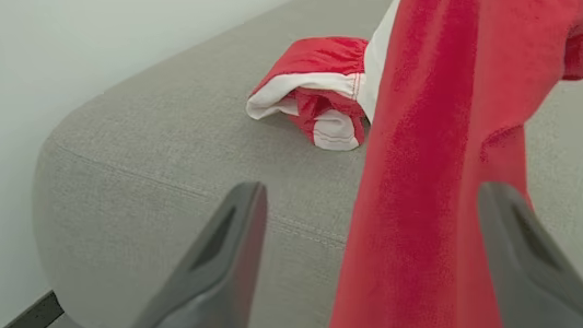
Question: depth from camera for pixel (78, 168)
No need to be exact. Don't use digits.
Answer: Fifty-three centimetres

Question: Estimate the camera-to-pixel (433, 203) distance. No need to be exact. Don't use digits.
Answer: Twenty-one centimetres

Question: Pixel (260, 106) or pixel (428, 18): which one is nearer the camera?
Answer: Pixel (428, 18)

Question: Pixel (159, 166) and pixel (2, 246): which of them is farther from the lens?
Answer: Pixel (2, 246)

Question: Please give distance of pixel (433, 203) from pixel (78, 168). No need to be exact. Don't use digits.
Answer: Forty-one centimetres

